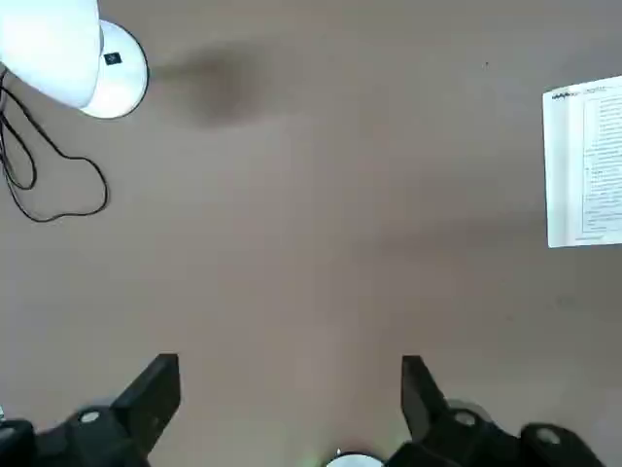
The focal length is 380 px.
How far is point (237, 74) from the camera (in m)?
0.568
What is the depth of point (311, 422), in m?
0.697
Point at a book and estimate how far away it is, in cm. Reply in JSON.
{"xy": [581, 114], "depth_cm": 53.8}
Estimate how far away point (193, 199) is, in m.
0.615
